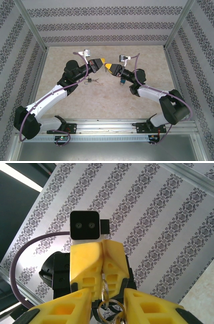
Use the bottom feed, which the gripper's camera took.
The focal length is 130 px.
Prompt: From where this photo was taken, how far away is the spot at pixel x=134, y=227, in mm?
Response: 702 millimeters

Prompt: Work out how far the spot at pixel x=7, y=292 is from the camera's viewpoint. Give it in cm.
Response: 316.8 centimeters

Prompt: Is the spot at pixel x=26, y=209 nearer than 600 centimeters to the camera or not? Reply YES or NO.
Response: YES

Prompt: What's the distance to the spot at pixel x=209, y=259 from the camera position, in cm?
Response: 64.8 centimeters

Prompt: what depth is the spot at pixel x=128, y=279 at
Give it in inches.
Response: 4.5 inches

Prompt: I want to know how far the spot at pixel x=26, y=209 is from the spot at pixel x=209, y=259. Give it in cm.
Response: 303.5 centimeters

